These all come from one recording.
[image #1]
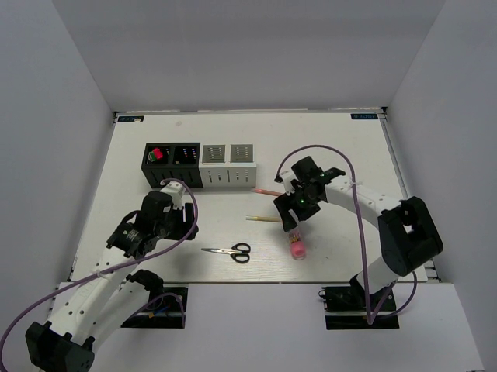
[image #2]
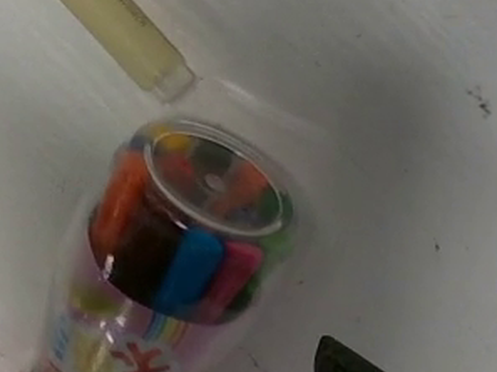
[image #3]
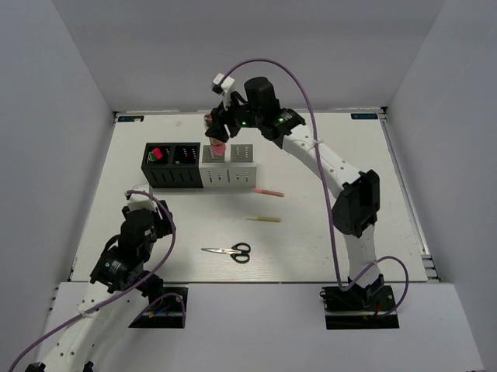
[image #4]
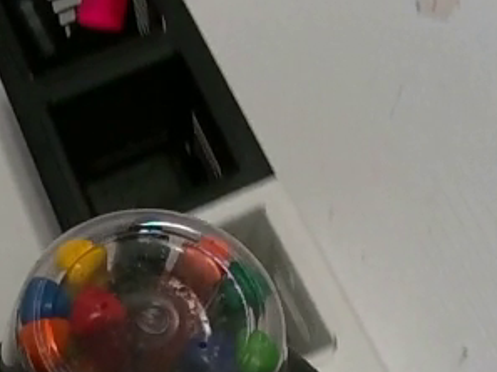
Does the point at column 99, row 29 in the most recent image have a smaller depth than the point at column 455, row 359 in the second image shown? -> nope
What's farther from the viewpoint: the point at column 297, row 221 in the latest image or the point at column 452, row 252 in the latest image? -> point at column 452, row 252 in the latest image
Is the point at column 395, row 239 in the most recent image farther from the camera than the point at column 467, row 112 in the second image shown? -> yep
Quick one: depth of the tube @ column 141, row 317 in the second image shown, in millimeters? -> 135
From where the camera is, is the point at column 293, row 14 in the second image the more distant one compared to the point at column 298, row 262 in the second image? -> nope
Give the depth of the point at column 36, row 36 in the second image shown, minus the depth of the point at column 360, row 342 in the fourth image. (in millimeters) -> -136
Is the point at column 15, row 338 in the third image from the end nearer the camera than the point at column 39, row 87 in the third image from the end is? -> nope
